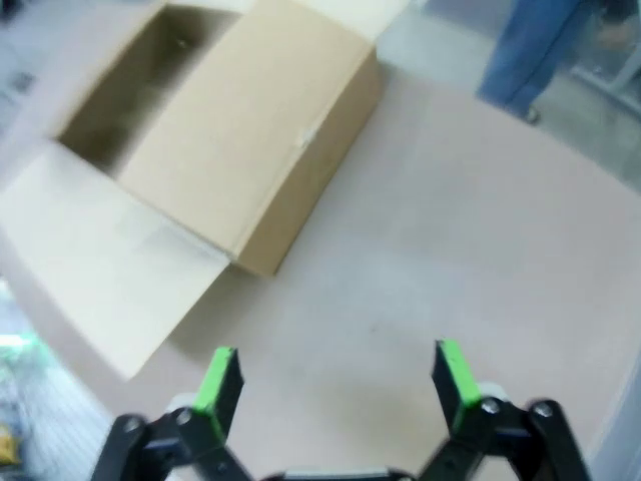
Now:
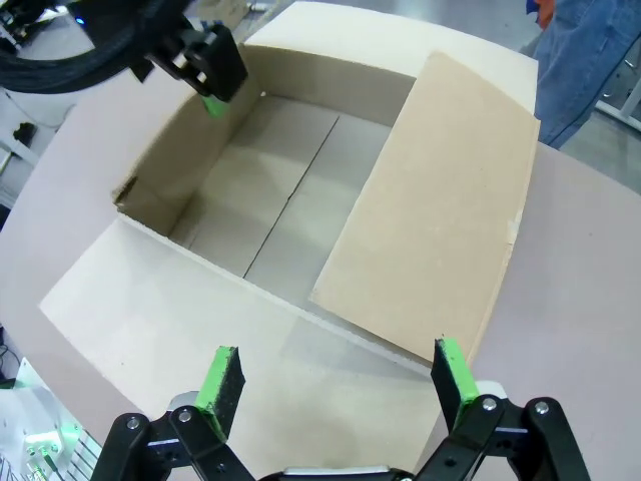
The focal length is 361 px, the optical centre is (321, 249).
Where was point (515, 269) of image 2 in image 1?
[361, 188]
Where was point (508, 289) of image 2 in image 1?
[349, 206]
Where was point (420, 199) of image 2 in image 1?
[211, 109]
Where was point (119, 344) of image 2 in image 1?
[26, 226]
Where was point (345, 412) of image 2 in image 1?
[139, 274]
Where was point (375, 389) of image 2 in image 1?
[165, 260]
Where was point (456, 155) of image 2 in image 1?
[255, 74]
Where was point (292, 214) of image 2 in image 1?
hidden
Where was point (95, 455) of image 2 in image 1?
[43, 358]
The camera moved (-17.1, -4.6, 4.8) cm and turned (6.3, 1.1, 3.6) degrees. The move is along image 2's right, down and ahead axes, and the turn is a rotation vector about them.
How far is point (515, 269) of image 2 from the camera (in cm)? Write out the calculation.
In image 1: (361, 188)
Lens distortion: too large to triangulate
Depth ~ 34.2 cm
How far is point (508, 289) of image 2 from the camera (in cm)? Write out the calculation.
In image 1: (349, 206)
Lens distortion: too large to triangulate
Depth ~ 33.7 cm
